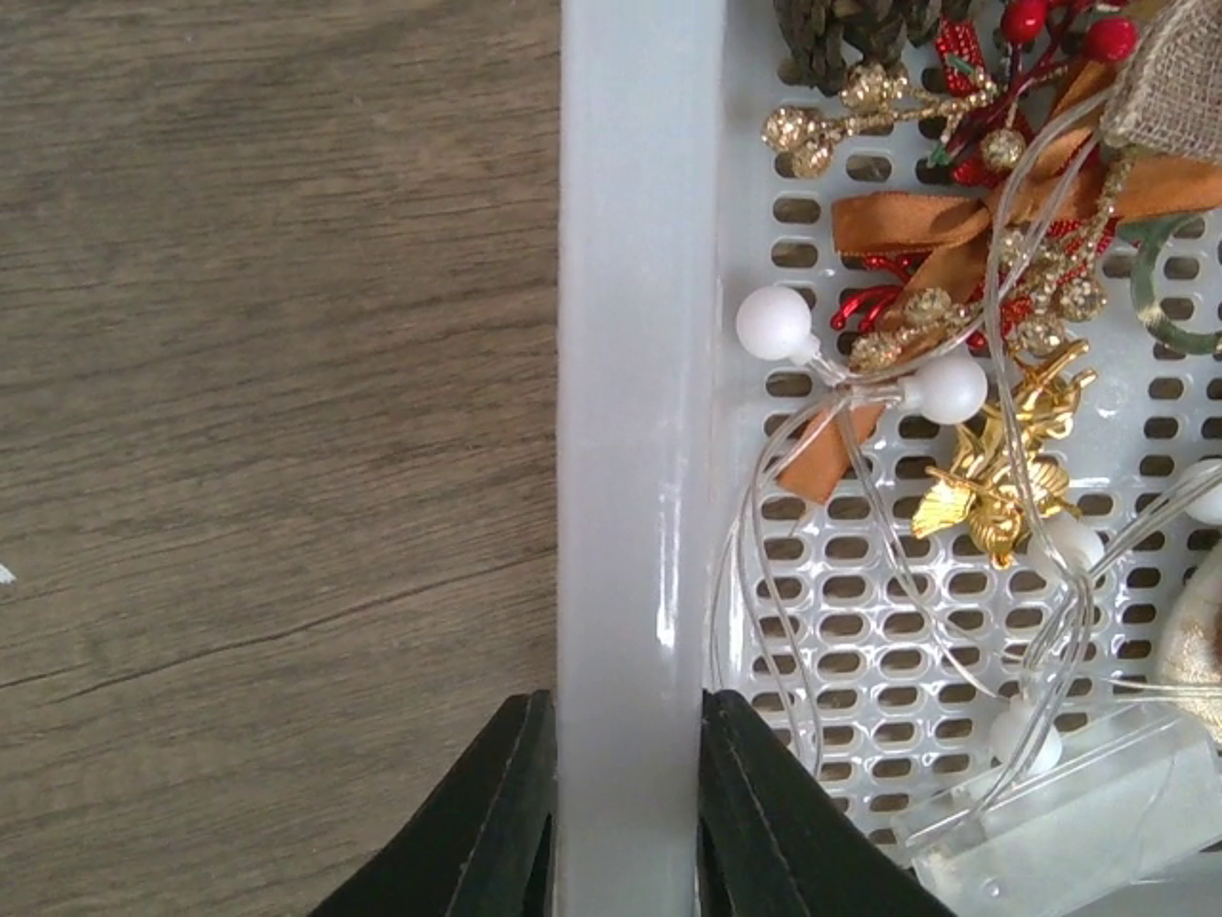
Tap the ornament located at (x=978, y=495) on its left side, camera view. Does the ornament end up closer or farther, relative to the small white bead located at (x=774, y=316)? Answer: farther
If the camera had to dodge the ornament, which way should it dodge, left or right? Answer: left
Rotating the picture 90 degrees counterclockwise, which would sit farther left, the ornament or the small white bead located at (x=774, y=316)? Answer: the small white bead
